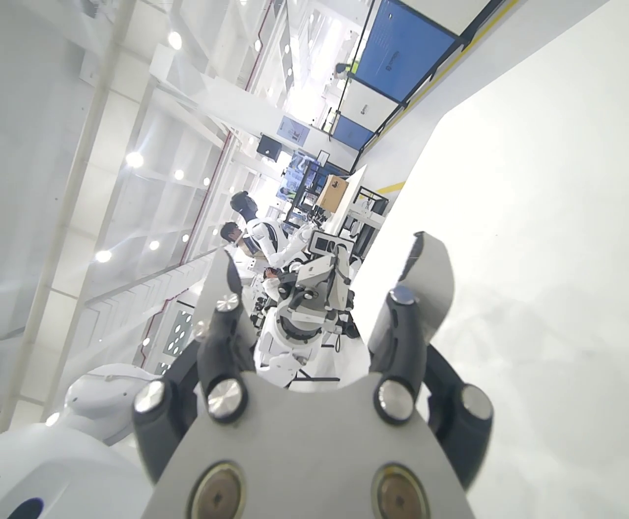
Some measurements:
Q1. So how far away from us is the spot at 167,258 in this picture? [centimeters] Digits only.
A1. 490.9

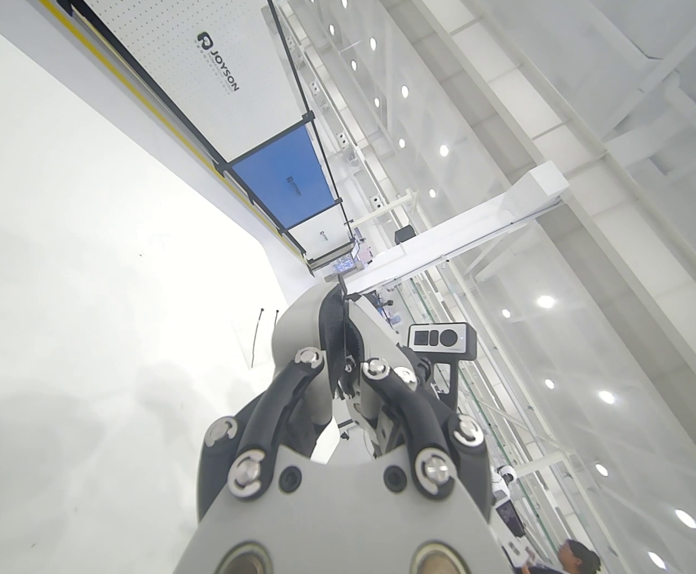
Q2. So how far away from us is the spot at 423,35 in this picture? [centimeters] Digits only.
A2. 333.4

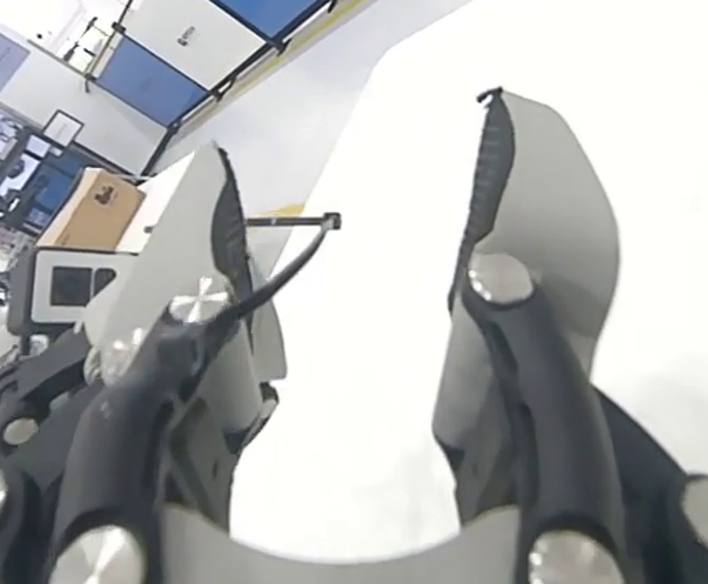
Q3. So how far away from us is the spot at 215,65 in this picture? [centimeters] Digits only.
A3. 435.5

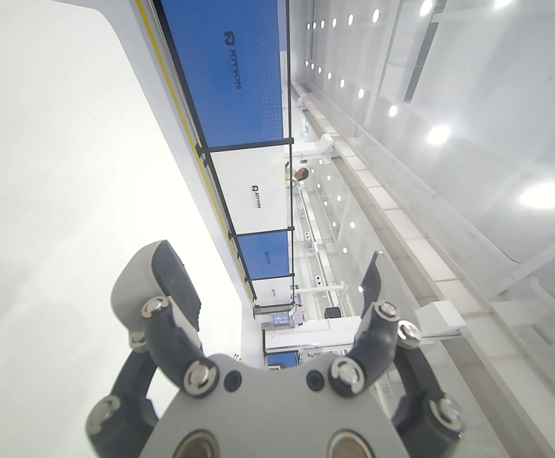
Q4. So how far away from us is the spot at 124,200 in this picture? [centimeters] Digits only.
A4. 29.2

